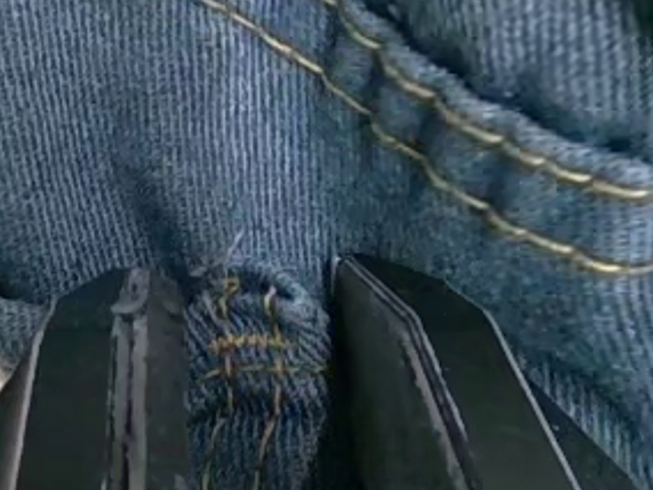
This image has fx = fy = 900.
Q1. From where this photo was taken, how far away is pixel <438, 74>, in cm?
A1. Roughly 8.3 cm.

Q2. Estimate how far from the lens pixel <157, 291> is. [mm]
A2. Looks like 86 mm.

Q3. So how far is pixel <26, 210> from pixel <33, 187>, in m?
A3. It's about 0.003 m.

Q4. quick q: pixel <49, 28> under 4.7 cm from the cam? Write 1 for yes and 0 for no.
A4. 0

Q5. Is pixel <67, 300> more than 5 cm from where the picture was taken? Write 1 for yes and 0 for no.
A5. 1

